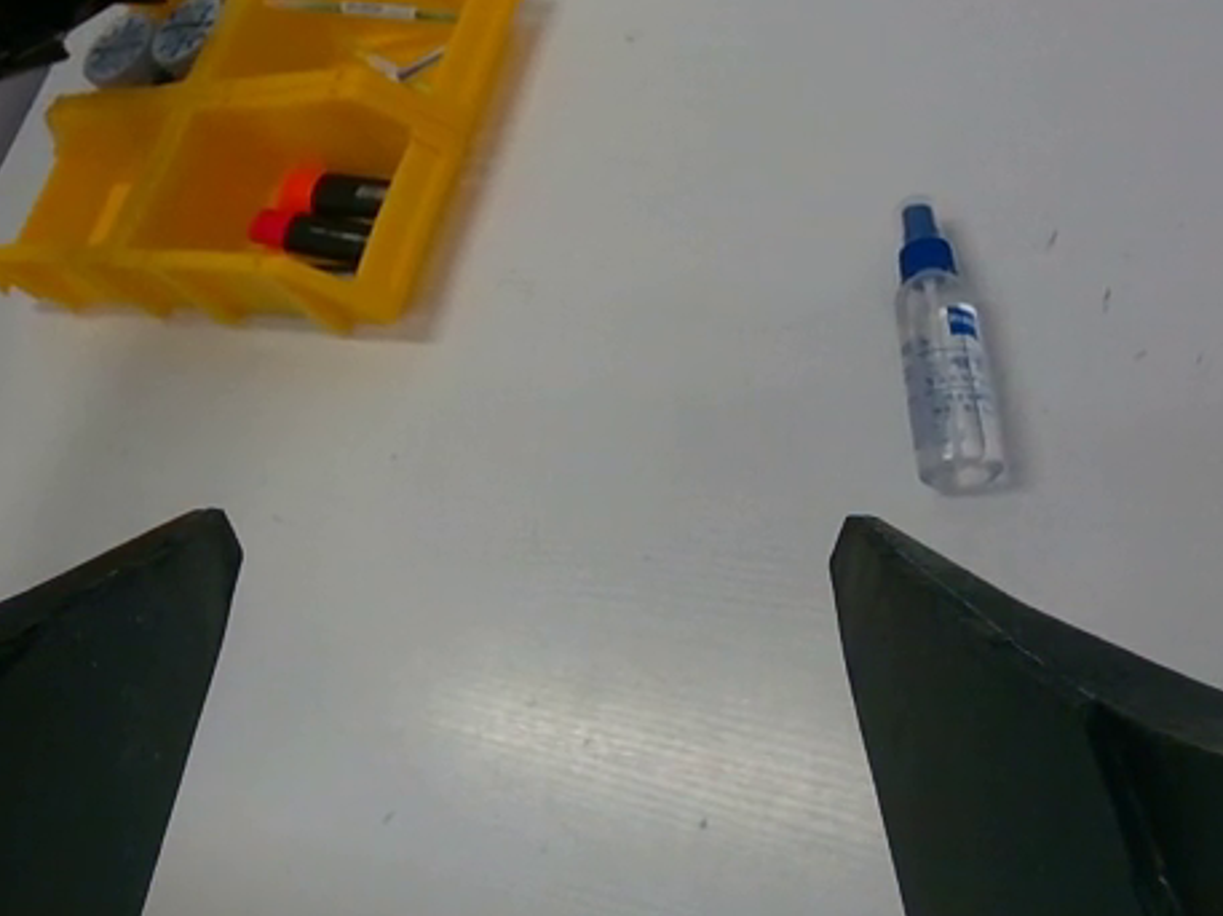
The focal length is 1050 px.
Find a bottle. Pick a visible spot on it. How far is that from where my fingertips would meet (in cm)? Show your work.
Where the fingertips would meet: pixel (527, 537), depth ≈ 14.9 cm
Bottle: pixel (948, 376), depth ≈ 41.2 cm
Forward = object depth - fingertip depth = 41.2 - 14.9 = 26.3 cm
Right of the fingertips ≈ 15.5 cm
Down from the fingertips ≈ -2.9 cm
Total distance = √(forward² + right² + down²) = √(26.3² + 15.5² + (-2.9)²) = 30.7 cm
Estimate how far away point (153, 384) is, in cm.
66.2
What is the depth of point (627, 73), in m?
0.60
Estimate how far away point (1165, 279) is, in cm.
41.7
